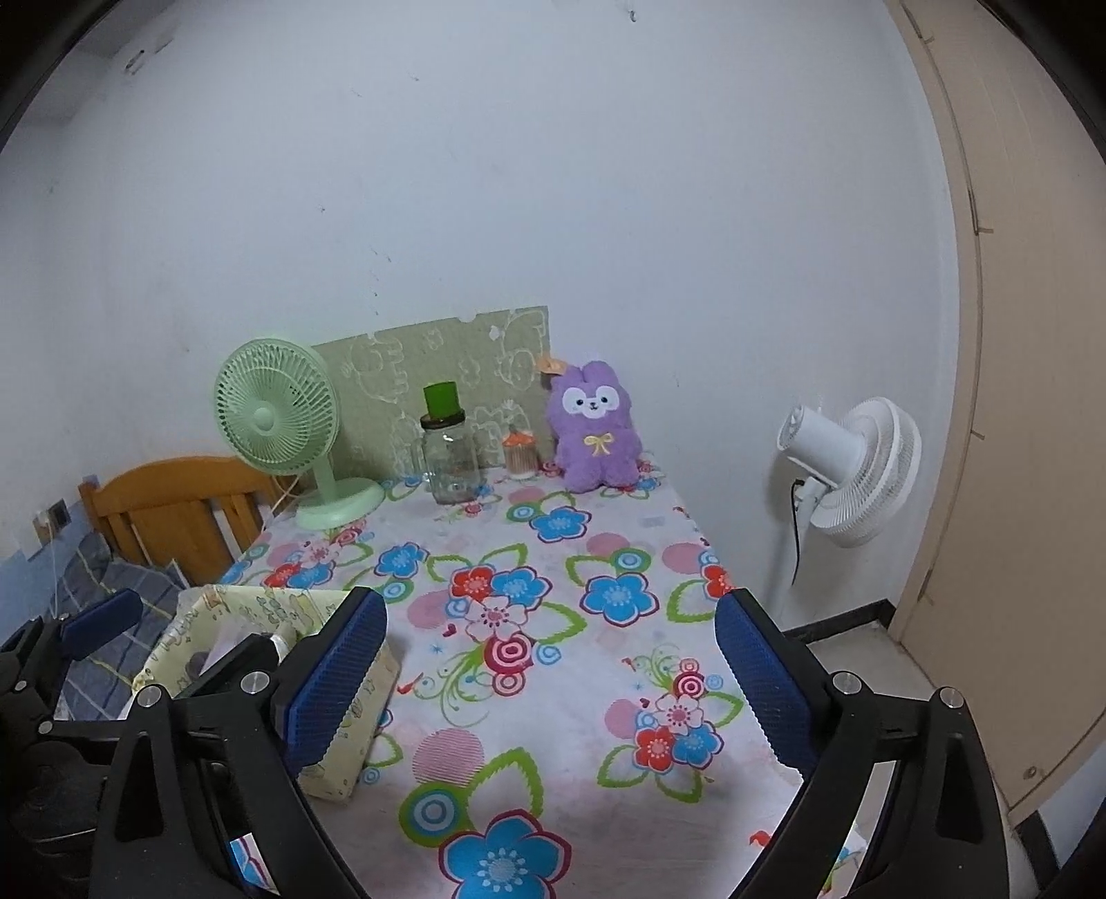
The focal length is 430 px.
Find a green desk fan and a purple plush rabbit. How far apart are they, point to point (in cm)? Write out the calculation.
Green desk fan: at (274, 391), depth ≈ 49.7 cm
Purple plush rabbit: at (589, 404), depth ≈ 66.5 cm
Gap across the image ≈ 44.5 cm
Depth gap = 66.5 - 49.7 = 16.8 cm
Total distance = sqrt(gap across the image^2 + depth gap^2) = sqrt(44.5^2 + 16.8^2) = 47.6 cm
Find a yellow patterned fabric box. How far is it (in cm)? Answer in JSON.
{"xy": [267, 606], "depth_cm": 32.3}
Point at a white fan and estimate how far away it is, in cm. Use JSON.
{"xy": [862, 463], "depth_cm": 59.6}
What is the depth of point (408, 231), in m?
0.62
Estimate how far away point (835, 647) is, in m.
1.05
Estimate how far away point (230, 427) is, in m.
0.51
